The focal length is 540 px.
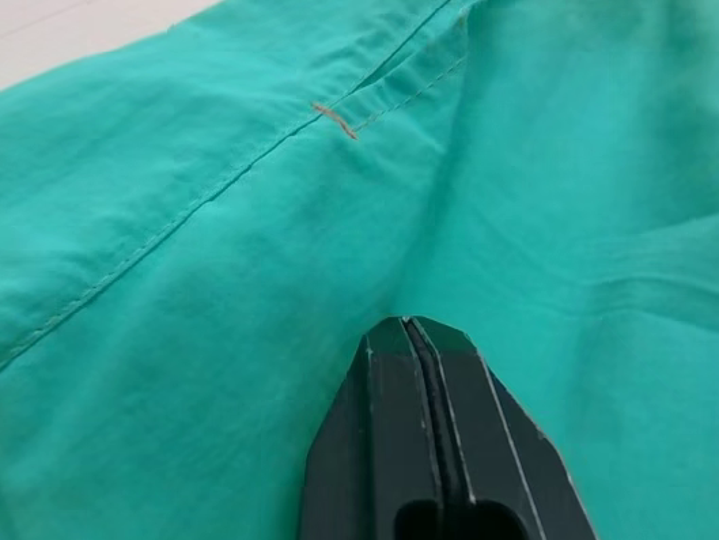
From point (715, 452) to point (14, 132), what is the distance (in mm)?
131

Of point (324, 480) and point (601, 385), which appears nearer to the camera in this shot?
point (324, 480)

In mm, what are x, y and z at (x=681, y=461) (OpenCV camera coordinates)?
(51, 30, 83)

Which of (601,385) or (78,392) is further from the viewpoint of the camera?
(601,385)

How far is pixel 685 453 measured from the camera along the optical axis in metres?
0.084

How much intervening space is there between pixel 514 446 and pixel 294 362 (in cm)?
3.4

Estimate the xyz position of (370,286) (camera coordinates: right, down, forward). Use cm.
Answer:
(0.2, 0.3, 9.3)

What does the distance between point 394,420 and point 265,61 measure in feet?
0.276

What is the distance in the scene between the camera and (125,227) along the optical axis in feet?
0.267

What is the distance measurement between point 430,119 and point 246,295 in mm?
61

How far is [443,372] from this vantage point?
70 mm

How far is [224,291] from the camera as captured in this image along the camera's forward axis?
0.256 ft

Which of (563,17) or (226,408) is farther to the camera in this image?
(563,17)

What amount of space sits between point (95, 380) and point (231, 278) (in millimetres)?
23

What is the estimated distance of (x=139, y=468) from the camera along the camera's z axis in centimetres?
6.7

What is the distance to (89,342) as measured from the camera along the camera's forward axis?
0.232ft

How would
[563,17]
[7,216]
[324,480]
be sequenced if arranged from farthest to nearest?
[563,17]
[7,216]
[324,480]

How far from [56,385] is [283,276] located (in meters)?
0.035

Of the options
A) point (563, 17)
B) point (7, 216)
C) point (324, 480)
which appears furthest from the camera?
point (563, 17)

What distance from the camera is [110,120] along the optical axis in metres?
0.099

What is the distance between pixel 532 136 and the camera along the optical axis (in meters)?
0.127

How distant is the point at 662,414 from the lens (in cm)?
8.9

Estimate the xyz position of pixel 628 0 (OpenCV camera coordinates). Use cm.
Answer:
(7.7, -7.7, 15.6)
